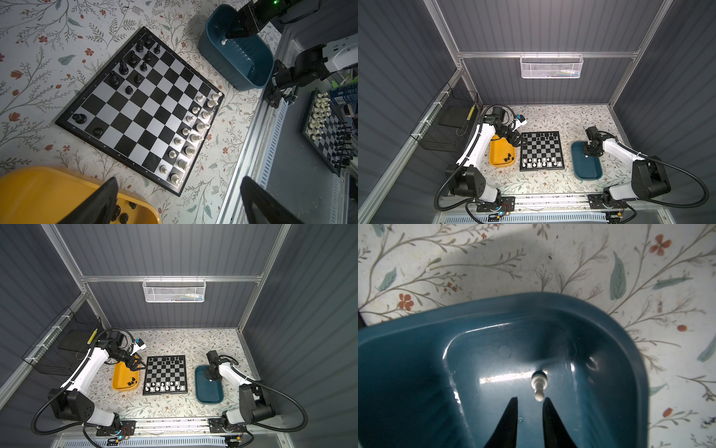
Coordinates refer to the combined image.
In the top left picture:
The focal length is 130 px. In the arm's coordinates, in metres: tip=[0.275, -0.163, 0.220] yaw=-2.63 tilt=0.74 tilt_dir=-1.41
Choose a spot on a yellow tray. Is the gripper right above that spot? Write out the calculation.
Yellow tray: pixel (38, 194)
Spot straight below the gripper: (150, 156)
Gap right in the picture ≈ -0.186 m
Gap up in the picture ≈ -0.051 m
Picture right, in the arm's axes = (cos(yaw), sin(yaw)) = (cos(-2.63), sin(-2.63)) = (-0.872, -0.490)
Picture up, in the arm's axes = (-sin(yaw), cos(yaw)) = (0.490, -0.872)
Move = gap right × picture right + gap up × picture up = -0.186 × (-0.872, -0.490) + (-0.051) × (0.490, -0.872) = (0.137, 0.136) m
New position = tip + move = (0.275, -0.163) + (0.137, 0.136) = (0.412, -0.027) m
Length of the move = √(0.137² + 0.136²) = 0.193 m
Lined up (within 0.02 m)? 0.193 ≥ 0.02, so no
